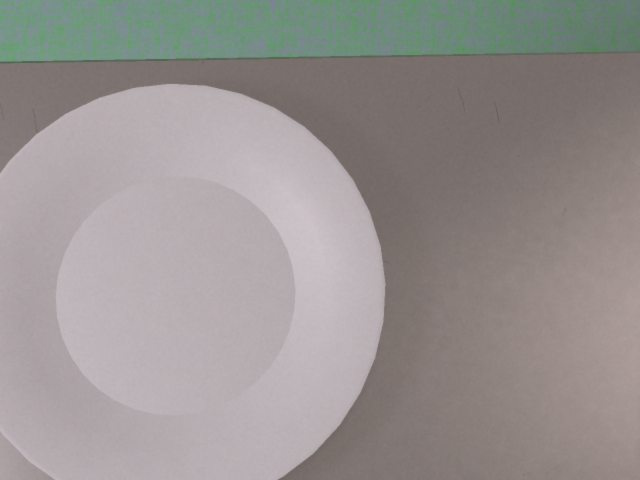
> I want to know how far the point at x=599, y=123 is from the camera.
65 cm.
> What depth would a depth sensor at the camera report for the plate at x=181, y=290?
63 cm.
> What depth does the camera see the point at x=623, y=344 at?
63 cm.
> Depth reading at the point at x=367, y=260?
62 cm.
